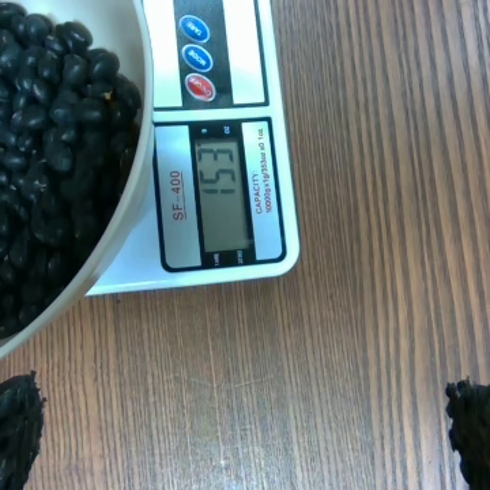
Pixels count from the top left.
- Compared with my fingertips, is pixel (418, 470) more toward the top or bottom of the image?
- Pixel (418, 470) is nearer the bottom of the image than the fingertips.
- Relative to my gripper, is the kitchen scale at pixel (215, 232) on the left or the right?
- Confirmed: left.
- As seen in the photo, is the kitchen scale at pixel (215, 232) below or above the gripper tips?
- The kitchen scale at pixel (215, 232) appears above the gripper tips in the photo.
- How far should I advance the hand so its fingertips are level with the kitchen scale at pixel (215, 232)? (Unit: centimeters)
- 11.2 cm along the approach axis.
